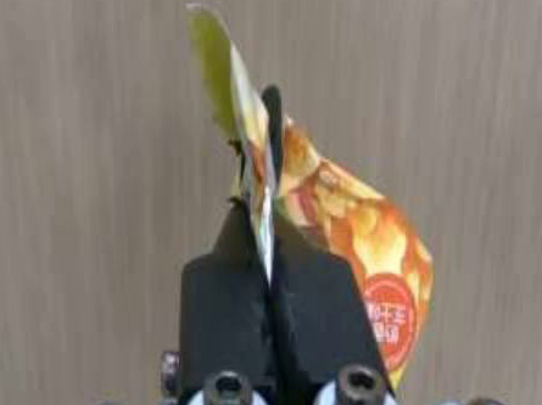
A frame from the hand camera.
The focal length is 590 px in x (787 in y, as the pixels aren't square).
The camera's distance to the surface at (394, 155) comes out to 0.220 m.
Along the camera's viewing axis, the surface at (351, 15) is 0.213 m out.
The camera's distance to the surface at (339, 389) comes out to 0.095 m.
From the viewpoint of this photo, the surface at (241, 314) is 0.113 m away.
